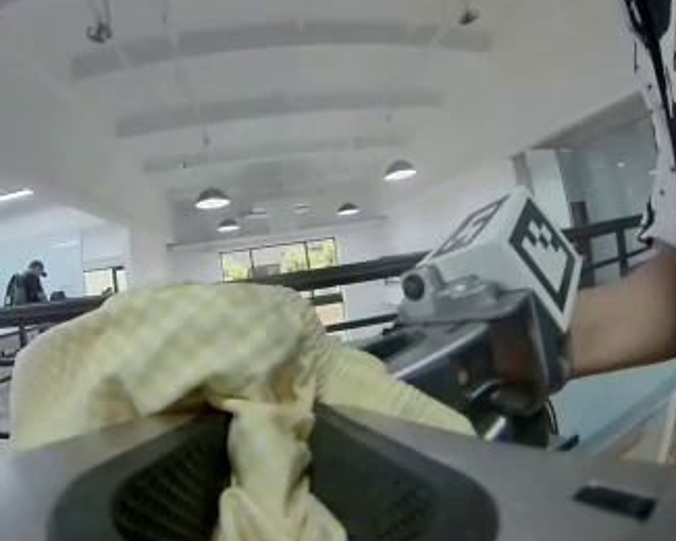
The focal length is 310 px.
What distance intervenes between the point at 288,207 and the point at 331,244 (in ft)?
4.162

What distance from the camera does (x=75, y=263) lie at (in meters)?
4.020

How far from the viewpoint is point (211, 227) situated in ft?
21.407

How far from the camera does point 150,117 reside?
3.980 meters

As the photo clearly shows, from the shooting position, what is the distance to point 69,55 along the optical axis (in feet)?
7.129

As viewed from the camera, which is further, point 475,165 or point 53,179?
point 475,165

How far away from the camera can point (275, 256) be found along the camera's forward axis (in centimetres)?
676.1

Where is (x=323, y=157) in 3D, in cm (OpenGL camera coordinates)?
(-25.2, 239.1, -638.2)

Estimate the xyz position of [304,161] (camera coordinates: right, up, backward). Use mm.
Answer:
(-656, 2336, -6428)

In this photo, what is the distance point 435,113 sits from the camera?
224.35 inches

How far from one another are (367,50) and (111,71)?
3.316 m

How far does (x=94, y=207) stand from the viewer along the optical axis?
3443 millimetres

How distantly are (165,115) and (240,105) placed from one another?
4.009 ft

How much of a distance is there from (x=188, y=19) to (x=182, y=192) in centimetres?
419.7

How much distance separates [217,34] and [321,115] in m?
2.435

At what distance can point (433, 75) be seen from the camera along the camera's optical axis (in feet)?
15.158

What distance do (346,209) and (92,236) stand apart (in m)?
5.039

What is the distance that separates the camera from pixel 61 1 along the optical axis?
58.32 inches

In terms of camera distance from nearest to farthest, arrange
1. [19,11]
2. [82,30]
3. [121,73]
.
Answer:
[19,11] < [82,30] < [121,73]

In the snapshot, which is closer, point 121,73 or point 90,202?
point 121,73

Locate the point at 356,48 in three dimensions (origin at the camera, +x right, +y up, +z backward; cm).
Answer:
(36.7, 290.5, -364.3)

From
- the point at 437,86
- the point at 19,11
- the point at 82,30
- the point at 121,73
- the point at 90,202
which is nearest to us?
the point at 19,11
